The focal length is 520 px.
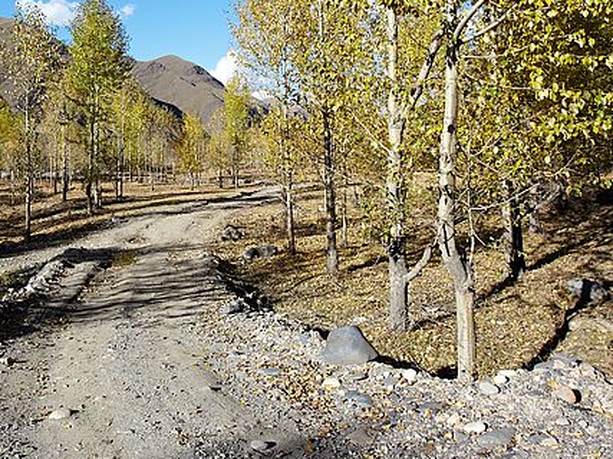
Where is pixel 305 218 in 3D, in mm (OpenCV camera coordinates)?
(-550, -893, 39766)

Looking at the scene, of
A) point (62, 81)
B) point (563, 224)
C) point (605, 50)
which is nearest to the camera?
point (605, 50)

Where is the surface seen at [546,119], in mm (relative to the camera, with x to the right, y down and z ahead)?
(3328, -1655, 8639)

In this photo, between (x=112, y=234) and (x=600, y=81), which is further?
(x=112, y=234)

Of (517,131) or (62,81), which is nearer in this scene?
(517,131)

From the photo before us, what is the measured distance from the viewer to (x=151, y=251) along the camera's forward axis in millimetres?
24766

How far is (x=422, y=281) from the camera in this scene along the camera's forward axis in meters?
20.0

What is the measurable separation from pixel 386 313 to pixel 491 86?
28.1ft

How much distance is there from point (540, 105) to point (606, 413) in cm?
995

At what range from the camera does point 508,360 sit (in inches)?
481

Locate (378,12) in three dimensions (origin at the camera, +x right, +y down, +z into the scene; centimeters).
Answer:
(155, -519, 1284)

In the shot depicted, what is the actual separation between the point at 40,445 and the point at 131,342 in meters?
4.87

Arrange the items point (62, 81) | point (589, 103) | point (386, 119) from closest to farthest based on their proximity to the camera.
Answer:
point (589, 103) → point (386, 119) → point (62, 81)

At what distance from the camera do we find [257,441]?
7.22m

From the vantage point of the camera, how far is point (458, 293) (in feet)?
31.8

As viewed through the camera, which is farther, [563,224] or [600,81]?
[563,224]

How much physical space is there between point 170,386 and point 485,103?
743 cm

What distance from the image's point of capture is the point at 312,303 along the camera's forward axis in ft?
56.9

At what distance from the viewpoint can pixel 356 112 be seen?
44.2 ft

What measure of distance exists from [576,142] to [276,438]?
43.0 ft

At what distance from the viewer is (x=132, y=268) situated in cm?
2060

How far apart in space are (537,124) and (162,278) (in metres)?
13.2

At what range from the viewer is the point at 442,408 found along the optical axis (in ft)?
27.6
